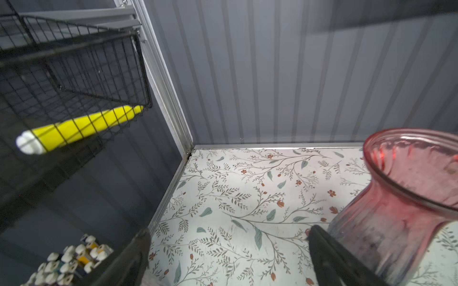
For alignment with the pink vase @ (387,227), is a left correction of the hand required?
No
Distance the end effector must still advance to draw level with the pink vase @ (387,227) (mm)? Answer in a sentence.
The forward distance from the fingertips along the gripper's axis to the pink vase @ (387,227) is 50 mm.
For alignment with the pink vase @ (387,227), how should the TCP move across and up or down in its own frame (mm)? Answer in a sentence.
It's 167 mm to the right and 62 mm down in the gripper's frame.
